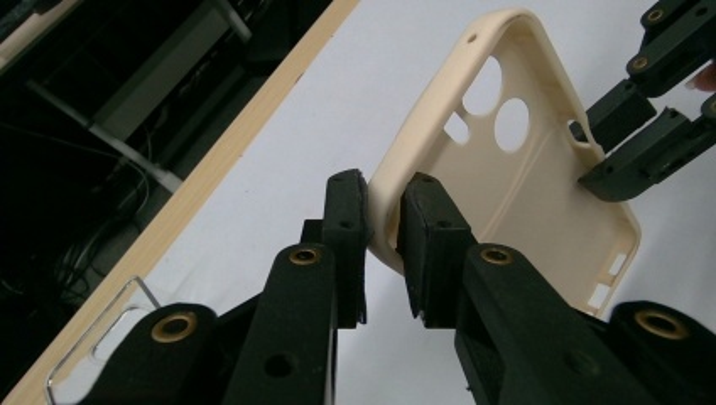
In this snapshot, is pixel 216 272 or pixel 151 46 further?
pixel 151 46

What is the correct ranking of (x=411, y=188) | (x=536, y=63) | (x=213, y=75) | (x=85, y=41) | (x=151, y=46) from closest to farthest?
1. (x=411, y=188)
2. (x=536, y=63)
3. (x=85, y=41)
4. (x=151, y=46)
5. (x=213, y=75)

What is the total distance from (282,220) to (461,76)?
0.276 m

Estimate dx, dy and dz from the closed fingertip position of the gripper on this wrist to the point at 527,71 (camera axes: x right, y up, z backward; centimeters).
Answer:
(5.6, 5.7, -2.9)

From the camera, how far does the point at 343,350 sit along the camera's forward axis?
263mm

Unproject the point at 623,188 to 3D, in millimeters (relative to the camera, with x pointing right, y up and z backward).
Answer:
(109, 6, -148)

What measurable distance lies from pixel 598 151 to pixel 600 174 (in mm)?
15

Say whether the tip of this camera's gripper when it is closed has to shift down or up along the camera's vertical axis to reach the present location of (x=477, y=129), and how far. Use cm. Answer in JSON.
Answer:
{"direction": "up", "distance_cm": 3.3}

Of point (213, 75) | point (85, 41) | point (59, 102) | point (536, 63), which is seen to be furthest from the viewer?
point (213, 75)

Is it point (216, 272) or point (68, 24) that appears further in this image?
point (68, 24)

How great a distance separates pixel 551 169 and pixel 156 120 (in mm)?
2110

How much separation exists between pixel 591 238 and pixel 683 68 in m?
0.084

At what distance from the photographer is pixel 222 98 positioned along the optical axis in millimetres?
1837

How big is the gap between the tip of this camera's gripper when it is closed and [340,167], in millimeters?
253

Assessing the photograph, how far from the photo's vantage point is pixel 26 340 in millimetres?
1213

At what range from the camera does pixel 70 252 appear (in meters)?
1.613

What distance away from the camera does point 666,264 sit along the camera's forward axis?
213mm

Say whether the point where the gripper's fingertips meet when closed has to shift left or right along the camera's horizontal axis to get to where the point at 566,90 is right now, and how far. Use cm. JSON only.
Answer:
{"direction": "right", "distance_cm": 7.1}

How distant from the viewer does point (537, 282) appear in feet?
0.216

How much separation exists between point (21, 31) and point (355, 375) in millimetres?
1317

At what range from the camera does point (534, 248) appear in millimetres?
171

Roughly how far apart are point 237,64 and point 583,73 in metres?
1.947

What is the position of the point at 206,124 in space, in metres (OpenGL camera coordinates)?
(-0.719, 0.377, -1.760)

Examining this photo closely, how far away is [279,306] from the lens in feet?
0.204

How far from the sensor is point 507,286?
65mm

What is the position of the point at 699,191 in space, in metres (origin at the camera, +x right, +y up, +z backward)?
(0.214, 0.007, -0.225)
